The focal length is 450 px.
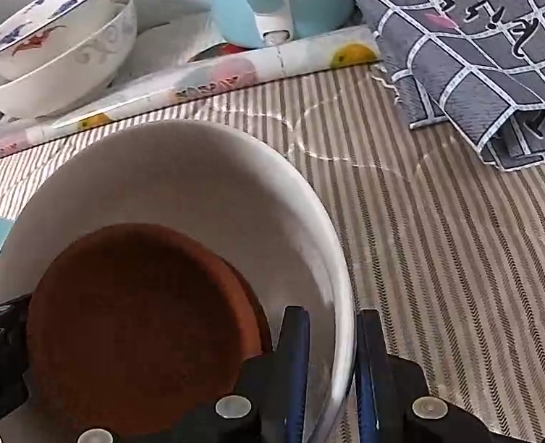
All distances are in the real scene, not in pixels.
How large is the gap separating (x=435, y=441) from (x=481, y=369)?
0.163 meters

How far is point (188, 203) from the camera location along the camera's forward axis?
0.146 meters

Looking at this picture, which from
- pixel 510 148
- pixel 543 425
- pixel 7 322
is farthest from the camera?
pixel 510 148

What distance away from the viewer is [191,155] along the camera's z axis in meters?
0.135

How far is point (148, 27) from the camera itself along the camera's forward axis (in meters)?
0.528

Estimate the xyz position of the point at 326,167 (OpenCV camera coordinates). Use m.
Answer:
(0.038, -0.038, 0.311)

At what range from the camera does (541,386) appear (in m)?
0.190

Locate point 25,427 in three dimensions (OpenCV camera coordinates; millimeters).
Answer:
(-80, 64, 114)

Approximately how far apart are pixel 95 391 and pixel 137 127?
82 mm

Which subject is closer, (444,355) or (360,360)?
(360,360)

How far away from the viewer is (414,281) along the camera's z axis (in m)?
0.246

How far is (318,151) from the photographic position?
0.321m

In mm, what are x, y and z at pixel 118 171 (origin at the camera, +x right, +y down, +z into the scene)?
(-51, -16, 141)

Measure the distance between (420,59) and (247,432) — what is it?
10.61 inches

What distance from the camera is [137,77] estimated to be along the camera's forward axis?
443mm

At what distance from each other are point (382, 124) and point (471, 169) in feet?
0.255

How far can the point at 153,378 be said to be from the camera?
0.126m

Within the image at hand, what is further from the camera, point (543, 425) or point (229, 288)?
point (543, 425)

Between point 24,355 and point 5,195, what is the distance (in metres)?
0.334

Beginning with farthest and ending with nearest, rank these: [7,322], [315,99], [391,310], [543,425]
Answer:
1. [315,99]
2. [391,310]
3. [543,425]
4. [7,322]

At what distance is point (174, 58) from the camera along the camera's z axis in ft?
1.477

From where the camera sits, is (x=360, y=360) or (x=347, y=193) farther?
(x=347, y=193)

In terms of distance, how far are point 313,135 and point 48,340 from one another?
255 mm
